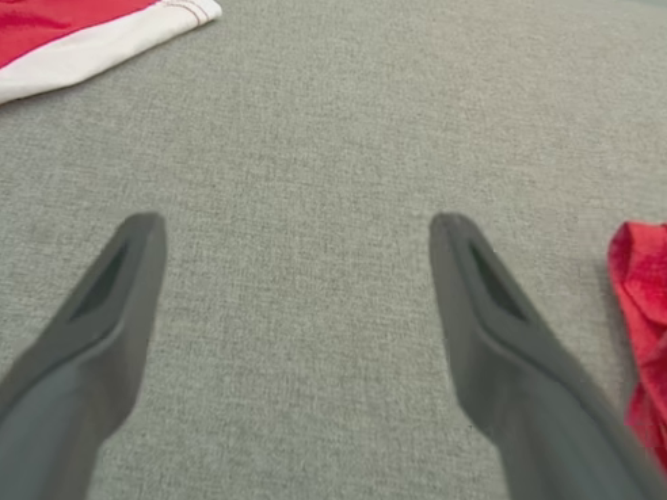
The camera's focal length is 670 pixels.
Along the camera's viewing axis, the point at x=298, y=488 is 182mm out.
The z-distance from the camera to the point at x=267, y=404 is 193mm.
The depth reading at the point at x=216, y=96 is 274mm.
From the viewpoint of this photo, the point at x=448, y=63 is 331mm away.
